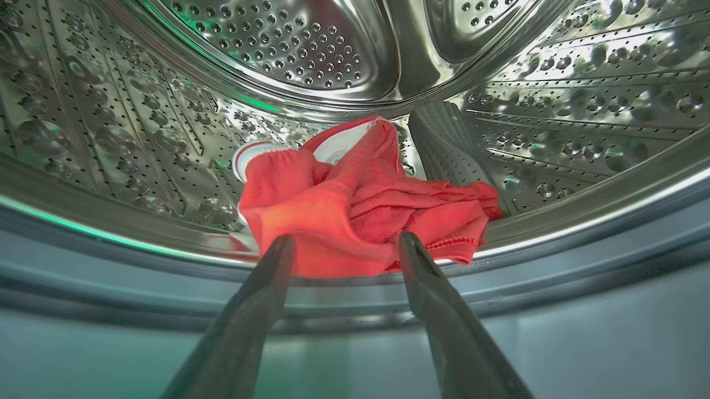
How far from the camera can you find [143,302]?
10.6 centimetres
